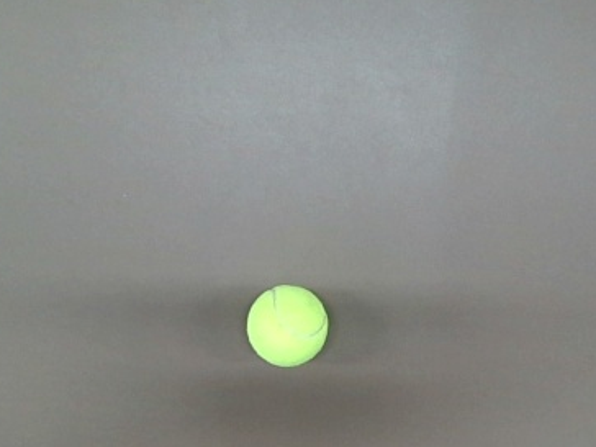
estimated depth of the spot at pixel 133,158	54cm
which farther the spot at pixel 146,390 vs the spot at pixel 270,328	the spot at pixel 146,390
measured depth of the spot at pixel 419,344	54cm
